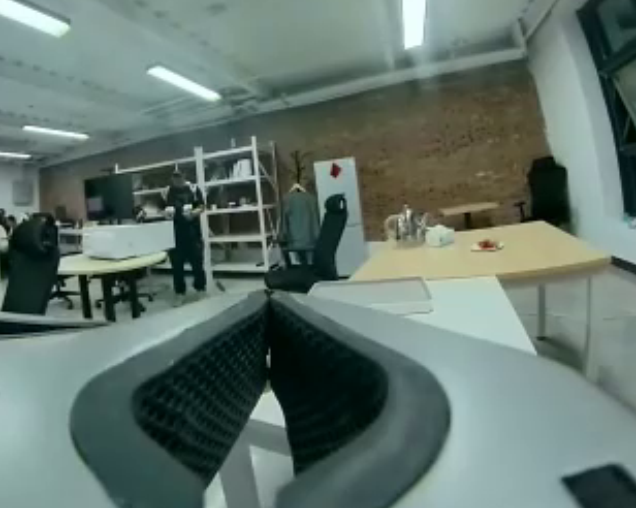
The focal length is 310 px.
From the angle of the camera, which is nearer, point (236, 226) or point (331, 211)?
point (331, 211)

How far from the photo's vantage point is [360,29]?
2829 millimetres

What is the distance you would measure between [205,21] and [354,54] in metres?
2.078

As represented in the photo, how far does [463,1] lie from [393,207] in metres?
2.681

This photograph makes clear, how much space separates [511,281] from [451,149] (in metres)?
3.326

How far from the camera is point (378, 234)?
4.399 metres

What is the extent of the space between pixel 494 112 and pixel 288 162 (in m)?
3.002

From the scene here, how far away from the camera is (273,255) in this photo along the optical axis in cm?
460.8

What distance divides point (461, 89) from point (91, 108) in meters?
5.703

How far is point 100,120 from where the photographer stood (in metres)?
4.491

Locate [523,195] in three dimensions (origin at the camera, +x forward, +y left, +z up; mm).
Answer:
(3811, -2705, 600)

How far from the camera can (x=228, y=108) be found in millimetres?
4173

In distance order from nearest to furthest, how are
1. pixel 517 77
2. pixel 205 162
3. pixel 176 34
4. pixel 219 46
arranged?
pixel 176 34, pixel 219 46, pixel 517 77, pixel 205 162

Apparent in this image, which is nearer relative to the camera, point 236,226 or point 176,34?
point 176,34

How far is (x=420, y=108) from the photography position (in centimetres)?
387.6

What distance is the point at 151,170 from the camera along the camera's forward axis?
16.385 feet

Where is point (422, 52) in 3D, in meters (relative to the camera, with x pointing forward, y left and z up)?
(3.623, -1.542, 2.628)

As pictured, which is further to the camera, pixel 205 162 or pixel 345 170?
pixel 205 162

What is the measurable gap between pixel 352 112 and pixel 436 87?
1237 mm

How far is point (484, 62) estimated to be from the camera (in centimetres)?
330.5

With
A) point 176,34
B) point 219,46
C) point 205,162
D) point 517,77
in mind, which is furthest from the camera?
point 205,162

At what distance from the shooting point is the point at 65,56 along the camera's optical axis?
222.1 cm

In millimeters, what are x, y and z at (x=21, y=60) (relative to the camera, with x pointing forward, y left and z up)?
(2043, 3263, 1841)
